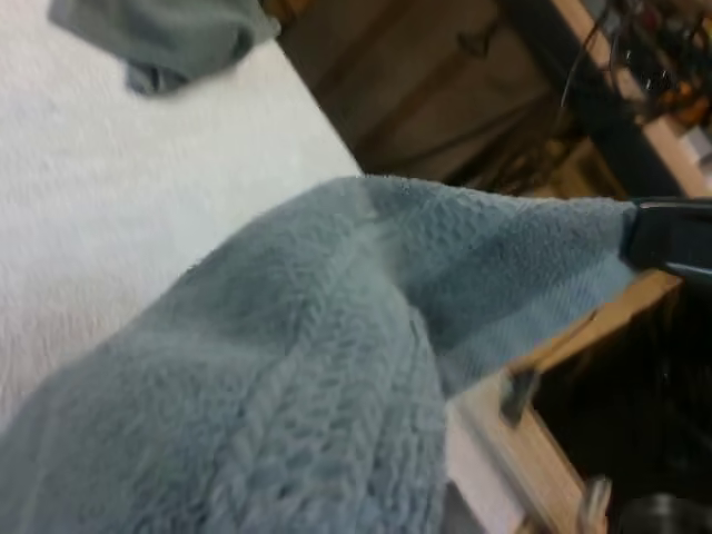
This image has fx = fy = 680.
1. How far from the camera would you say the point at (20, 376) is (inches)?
14 in
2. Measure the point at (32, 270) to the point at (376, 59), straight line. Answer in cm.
96 cm
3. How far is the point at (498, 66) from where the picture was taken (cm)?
107 cm
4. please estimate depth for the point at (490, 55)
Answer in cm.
108 cm
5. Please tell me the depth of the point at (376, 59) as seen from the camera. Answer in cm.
124 cm
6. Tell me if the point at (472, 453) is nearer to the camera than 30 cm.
No
